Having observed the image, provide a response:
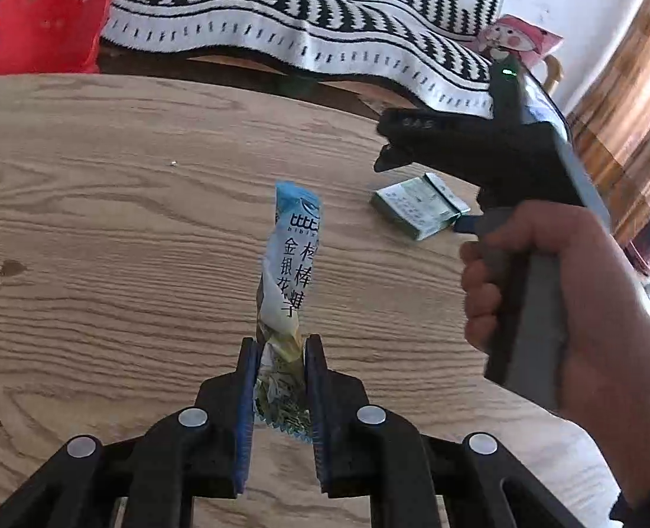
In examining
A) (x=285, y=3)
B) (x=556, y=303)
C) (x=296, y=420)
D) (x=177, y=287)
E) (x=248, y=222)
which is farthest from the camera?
(x=285, y=3)

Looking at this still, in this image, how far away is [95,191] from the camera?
0.726 feet

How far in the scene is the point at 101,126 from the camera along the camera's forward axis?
266mm

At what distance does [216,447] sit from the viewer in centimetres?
7.0

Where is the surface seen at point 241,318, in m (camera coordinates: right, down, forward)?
(-0.048, 0.032, 0.206)

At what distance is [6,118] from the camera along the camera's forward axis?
0.231 meters

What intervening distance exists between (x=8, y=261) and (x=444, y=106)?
1.091 m

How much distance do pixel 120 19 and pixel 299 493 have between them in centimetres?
100.1

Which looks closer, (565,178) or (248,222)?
(565,178)

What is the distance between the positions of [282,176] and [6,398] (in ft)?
0.854

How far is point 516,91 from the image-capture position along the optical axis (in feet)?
0.619

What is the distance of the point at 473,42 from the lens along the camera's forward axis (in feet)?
3.835

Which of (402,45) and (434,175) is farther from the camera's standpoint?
(402,45)

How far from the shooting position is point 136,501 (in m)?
0.048

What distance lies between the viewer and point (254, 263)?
0.234 metres

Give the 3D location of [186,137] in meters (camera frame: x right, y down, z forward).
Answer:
(-0.121, -0.113, 0.292)

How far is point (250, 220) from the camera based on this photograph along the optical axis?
0.256 metres

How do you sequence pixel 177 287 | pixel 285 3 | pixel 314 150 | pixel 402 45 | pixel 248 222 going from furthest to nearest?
pixel 402 45 → pixel 285 3 → pixel 314 150 → pixel 248 222 → pixel 177 287

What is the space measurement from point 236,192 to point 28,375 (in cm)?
19.6

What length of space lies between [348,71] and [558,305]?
2.954 ft

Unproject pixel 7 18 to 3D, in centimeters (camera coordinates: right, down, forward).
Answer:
(-74.3, -60.9, 46.2)

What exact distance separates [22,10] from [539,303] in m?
1.083
